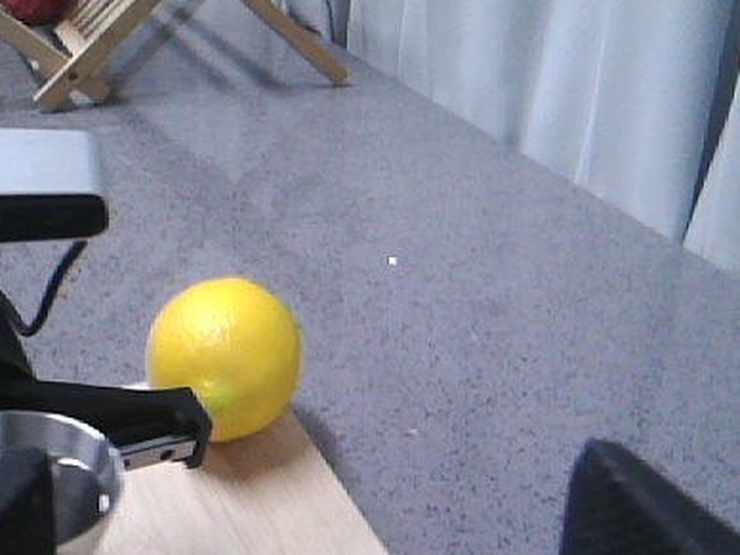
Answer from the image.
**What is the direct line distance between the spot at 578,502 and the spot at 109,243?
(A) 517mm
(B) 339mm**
A

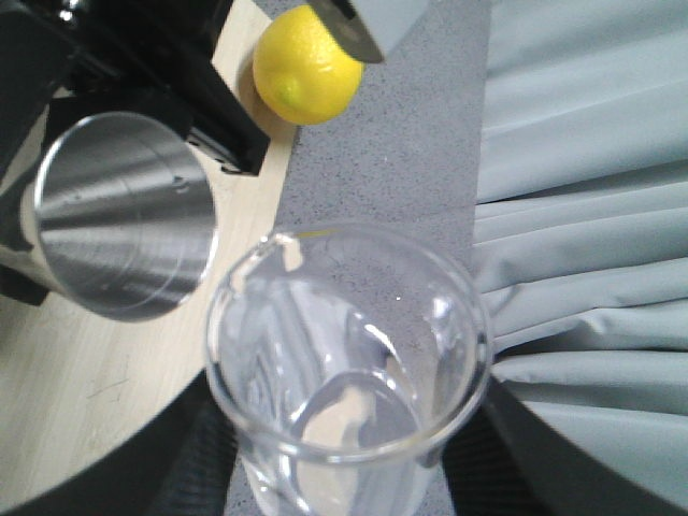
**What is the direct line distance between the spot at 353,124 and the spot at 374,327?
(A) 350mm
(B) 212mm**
A

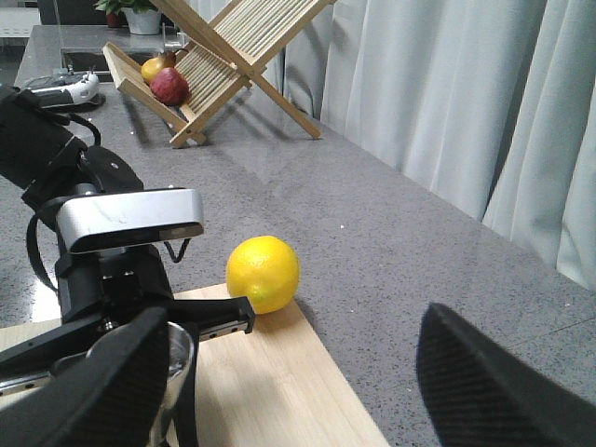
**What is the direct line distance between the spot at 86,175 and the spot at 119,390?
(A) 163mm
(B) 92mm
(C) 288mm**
C

